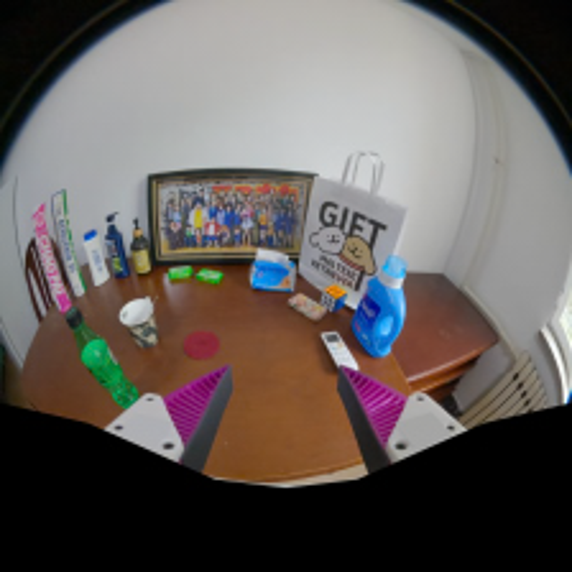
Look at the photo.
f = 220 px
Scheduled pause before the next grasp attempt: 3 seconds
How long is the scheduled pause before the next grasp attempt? 3 seconds
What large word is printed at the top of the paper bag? The word "GIFT"
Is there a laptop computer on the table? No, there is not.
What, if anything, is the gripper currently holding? The gripper is not holding anything.
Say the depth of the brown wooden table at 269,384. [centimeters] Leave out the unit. 44.1
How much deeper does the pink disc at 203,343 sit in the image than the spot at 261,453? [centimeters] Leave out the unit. 19.7
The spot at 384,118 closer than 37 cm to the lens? No
